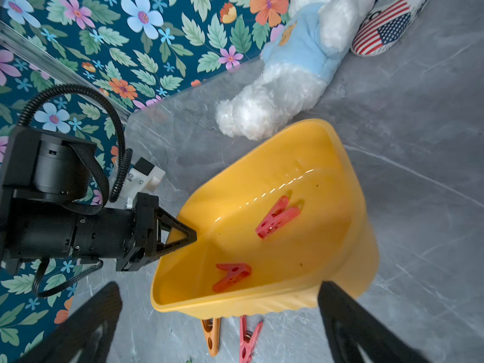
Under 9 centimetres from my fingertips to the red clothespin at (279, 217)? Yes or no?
No
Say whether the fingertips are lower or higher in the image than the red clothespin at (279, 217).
Lower
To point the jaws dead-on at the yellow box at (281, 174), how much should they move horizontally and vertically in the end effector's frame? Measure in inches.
Right by 3.4 inches and down by 1.0 inches
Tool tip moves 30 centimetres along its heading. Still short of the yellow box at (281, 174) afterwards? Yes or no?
No
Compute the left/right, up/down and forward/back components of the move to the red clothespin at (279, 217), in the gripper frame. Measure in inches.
Right by 3.2 inches, down by 2.6 inches and forward by 5.7 inches
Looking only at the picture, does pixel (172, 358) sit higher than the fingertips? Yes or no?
No
